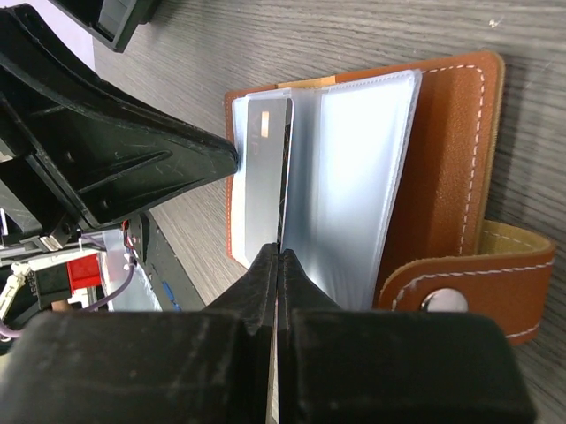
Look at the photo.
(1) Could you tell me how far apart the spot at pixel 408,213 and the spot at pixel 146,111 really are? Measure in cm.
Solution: 13.6 cm
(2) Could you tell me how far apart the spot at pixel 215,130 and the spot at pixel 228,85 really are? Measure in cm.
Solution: 3.5 cm
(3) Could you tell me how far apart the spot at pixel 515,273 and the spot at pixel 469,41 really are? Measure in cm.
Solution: 6.2 cm
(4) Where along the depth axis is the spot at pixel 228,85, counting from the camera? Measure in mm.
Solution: 207 mm
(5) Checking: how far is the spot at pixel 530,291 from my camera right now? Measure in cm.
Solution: 7.8 cm
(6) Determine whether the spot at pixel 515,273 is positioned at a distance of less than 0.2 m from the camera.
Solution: Yes
